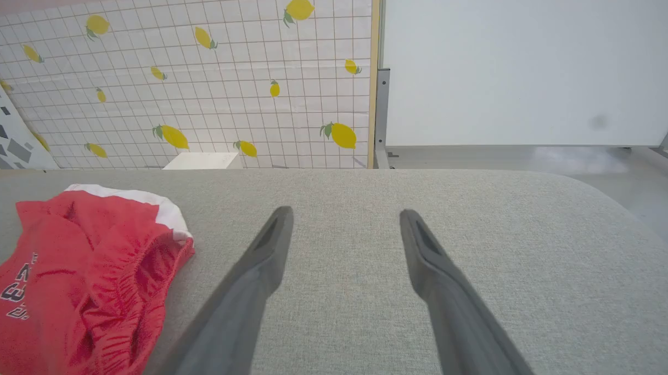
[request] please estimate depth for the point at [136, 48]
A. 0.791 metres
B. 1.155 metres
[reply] A.
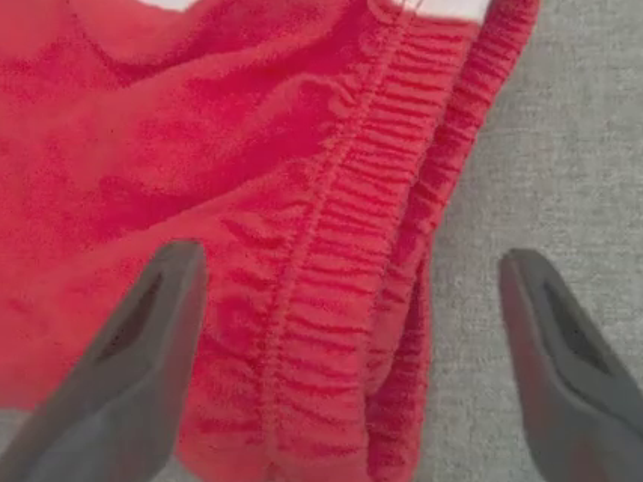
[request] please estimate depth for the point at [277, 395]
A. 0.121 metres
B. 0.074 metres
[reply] A.
